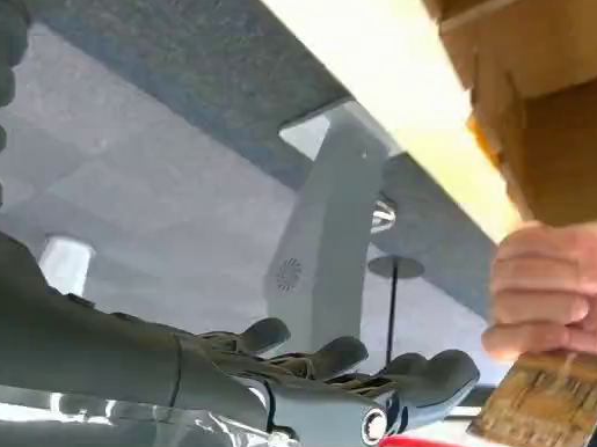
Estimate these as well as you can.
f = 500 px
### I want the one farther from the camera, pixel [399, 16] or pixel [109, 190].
pixel [109, 190]

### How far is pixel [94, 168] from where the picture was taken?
roughly 1.98 m

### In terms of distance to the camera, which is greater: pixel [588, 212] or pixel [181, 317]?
pixel [181, 317]

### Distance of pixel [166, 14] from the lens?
roughly 1.27 m

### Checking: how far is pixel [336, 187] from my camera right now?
roughly 1.37 m

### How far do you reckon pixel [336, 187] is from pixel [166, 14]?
roughly 0.60 m

